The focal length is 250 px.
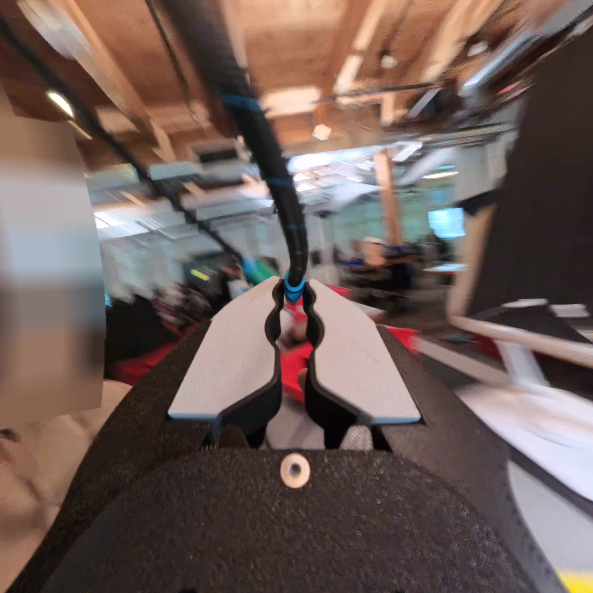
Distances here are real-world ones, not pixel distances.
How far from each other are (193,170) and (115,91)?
1144 millimetres

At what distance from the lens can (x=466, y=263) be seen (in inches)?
19.10

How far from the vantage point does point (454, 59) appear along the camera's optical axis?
352.3 centimetres

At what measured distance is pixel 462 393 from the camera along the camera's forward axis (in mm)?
507

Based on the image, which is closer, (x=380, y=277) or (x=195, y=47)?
(x=195, y=47)

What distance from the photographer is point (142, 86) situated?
2915 mm

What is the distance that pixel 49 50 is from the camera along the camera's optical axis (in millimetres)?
2305

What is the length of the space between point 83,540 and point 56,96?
14.184 ft

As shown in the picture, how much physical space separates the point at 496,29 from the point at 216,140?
13.479 feet

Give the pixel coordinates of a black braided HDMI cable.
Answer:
(282, 179)

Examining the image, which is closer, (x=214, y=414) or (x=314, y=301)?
(x=214, y=414)

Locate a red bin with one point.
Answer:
(405, 338)

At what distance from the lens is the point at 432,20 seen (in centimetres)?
287.6

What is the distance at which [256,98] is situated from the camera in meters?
0.06

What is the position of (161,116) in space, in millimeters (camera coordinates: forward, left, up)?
(3480, 1894, 2516)

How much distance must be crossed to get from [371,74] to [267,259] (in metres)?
3.21

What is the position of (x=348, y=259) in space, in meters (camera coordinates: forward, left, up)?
(4.412, -0.923, 0.649)

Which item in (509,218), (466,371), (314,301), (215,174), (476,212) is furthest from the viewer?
(215,174)

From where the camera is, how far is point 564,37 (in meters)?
2.70
